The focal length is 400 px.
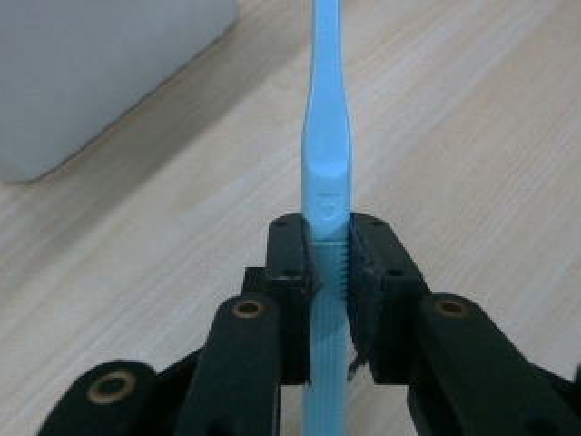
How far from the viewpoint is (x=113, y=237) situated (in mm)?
166

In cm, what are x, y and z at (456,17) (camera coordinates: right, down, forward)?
(8.7, -10.5, 20.4)

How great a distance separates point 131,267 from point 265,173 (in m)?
0.069

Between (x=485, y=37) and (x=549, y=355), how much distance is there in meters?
0.154

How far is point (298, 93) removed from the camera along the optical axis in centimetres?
18.9

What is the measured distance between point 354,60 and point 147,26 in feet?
0.317

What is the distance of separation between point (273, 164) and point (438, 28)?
115mm

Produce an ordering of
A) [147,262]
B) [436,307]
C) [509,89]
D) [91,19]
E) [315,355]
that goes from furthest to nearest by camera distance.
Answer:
[509,89], [147,262], [91,19], [315,355], [436,307]

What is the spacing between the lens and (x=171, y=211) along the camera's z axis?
0.169m

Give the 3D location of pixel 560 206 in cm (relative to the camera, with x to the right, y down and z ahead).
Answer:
(11.6, -0.5, 16.8)

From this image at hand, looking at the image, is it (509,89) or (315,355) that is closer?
(315,355)

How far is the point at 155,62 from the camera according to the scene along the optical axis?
6.91 inches

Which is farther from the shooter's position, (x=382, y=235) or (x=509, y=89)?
(x=509, y=89)

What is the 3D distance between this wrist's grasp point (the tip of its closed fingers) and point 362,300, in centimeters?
3.2

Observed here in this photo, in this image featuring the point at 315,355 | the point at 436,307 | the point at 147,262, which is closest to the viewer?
the point at 436,307

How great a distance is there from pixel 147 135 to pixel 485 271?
0.520 feet

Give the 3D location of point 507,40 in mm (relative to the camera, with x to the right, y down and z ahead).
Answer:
(111, -90, 199)

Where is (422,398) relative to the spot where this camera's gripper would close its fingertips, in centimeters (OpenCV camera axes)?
(1.3, 2.5, -4.4)

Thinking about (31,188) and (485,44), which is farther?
(485,44)

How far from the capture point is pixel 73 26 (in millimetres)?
134

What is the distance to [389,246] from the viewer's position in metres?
0.085

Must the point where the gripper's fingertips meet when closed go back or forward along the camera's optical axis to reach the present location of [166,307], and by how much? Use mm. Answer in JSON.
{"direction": "forward", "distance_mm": 42}

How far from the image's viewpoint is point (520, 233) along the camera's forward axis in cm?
16.4

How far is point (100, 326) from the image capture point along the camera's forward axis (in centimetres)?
15.3

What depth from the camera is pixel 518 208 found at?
0.551 feet

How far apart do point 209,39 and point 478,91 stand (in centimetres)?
13.3

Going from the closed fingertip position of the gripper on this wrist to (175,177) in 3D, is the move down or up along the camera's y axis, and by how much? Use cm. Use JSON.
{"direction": "up", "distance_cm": 2.6}
